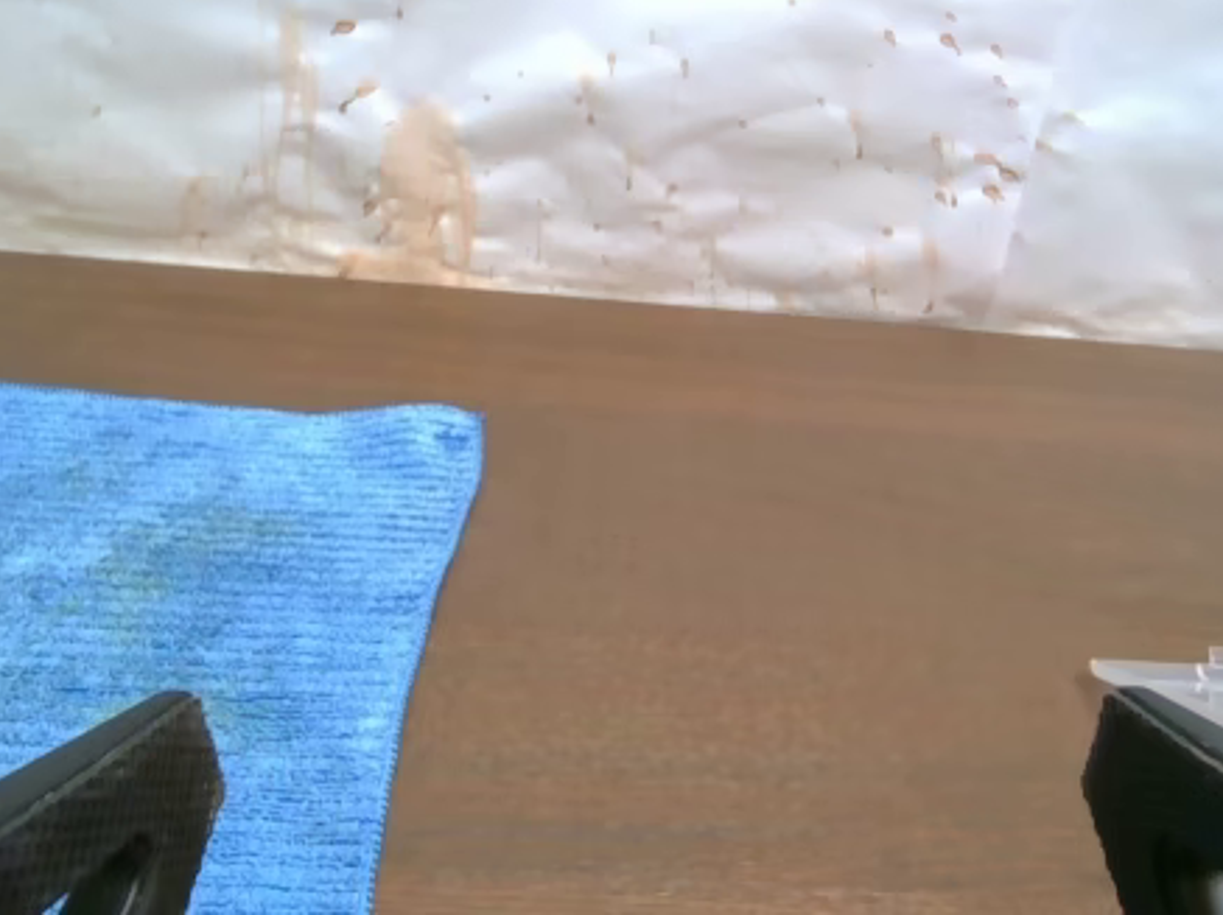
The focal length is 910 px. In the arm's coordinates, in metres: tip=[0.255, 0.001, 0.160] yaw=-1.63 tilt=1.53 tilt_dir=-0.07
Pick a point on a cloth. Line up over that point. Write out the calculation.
Cloth: pixel (48, 552)
Spot straight below the gripper: below the image
Gap right in the image ≈ -0.225 m
Gap up in the image ≈ 0.201 m
Image right, in the arm's axes = (cos(yaw), sin(yaw)) = (cos(-1.63), sin(-1.63)) = (-0.059, -0.998)
Image up, in the arm's axes = (-sin(yaw), cos(yaw)) = (0.998, -0.059)
Move = gap right * image right + gap up * image up = -0.225 * (-0.059, -0.998) + 0.201 * (0.998, -0.059) = (0.214, 0.213) m
Target = tip + move = (0.255, 0.001) + (0.214, 0.213) = (0.469, 0.214) m
Length of the move = sqrt(0.214^2 + 0.213^2) = 0.302 m
Already lined up (within 0.02 m)? 0.302 >= 0.02, so no
